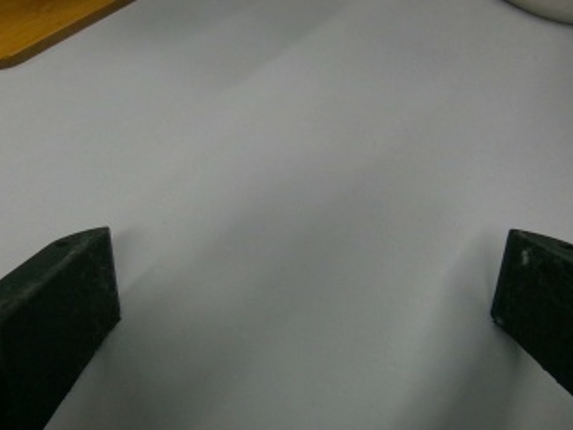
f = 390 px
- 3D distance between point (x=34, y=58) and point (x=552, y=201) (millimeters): 176
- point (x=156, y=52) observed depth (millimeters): 138
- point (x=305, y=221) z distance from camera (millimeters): 109
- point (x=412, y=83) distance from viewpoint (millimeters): 135
